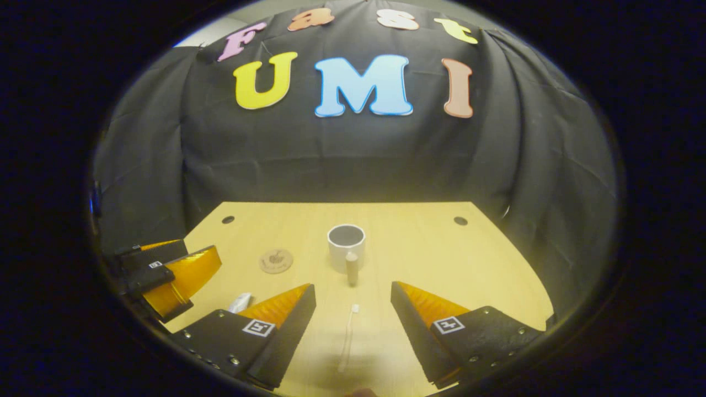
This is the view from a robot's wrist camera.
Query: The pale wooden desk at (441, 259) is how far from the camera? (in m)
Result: 0.392 metres.
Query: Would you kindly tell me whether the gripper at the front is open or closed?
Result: The gripper is open, with its two fingers spread apart.
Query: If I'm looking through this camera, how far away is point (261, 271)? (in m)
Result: 0.353 metres.
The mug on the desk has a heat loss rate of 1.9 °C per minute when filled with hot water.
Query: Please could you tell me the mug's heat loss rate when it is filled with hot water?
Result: The mug's heat loss rate is 1.9 °C per minute when filled with hot water.
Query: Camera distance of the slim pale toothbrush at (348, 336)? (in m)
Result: 0.221 metres.
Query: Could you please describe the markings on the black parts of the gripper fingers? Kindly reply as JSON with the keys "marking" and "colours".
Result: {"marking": "square printed tags", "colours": ["black", "white"]}
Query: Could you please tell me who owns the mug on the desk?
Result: Sorry, the photo can't show that.
